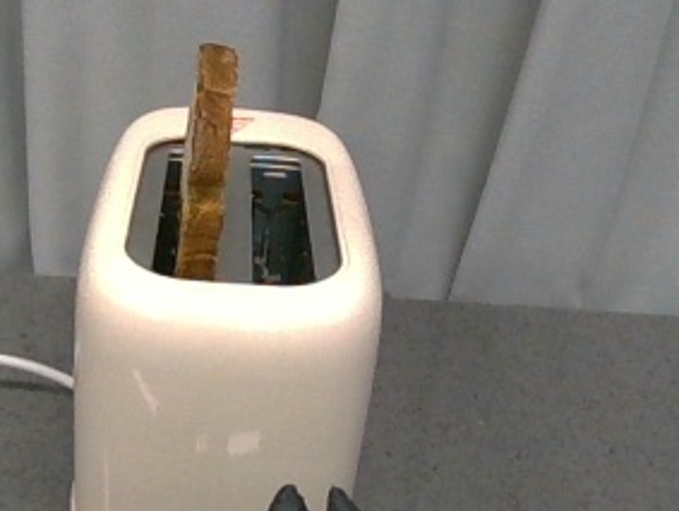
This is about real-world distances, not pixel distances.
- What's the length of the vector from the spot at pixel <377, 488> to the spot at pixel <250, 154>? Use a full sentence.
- A string stretched from the spot at pixel <377, 488> to the spot at pixel <250, 154> would measure 20 centimeters.
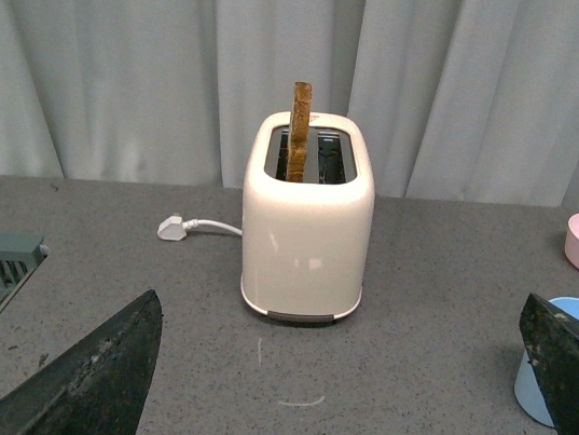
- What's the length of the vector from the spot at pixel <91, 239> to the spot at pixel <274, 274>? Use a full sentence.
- A string stretched from the spot at pixel <91, 239> to the spot at pixel <274, 274> would measure 30 centimeters.
